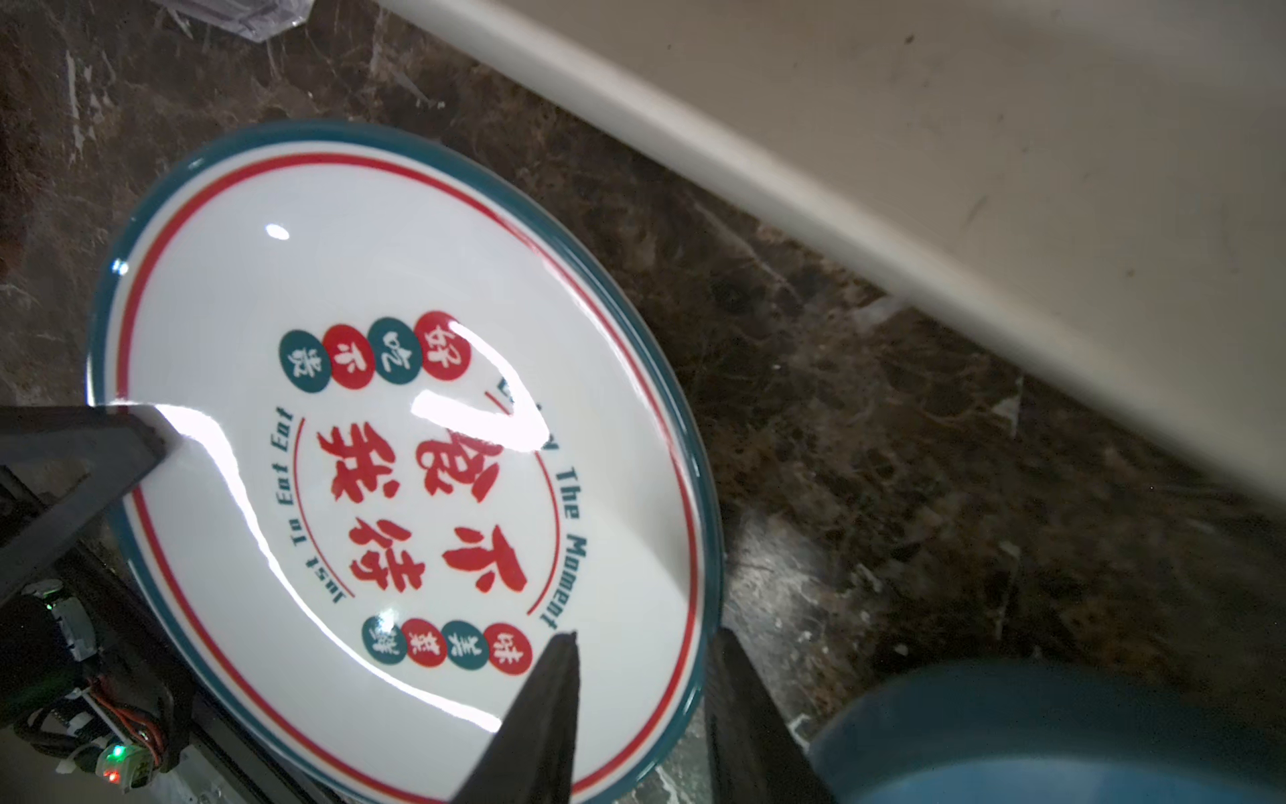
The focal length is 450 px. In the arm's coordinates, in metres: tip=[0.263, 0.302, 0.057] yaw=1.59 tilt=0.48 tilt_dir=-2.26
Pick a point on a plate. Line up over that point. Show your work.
Plate: at (390, 453)
Going straight down, the gripper lands at: (671, 594)
Error right in the image ≈ -0.091 m
Error up in the image ≈ 0.027 m
Image right, in the arm's axes = (cos(yaw), sin(yaw)) = (cos(1.59), sin(1.59)) = (-0.019, 1.000)
Image up, in the arm's axes = (-sin(yaw), cos(yaw)) = (-1.000, -0.019)
Move = error right × image right + error up × image up = -0.091 × (-0.019, 1.000) + 0.027 × (-1.000, -0.019) = (-0.025, -0.092) m
New position = tip + move = (0.263, 0.302) + (-0.025, -0.092) = (0.238, 0.210) m
Distance to move = √((-0.025)² + (-0.092)²) = 0.095 m
Lined up to begin with (within 0.02 m)? 0.095 ≥ 0.02, so no
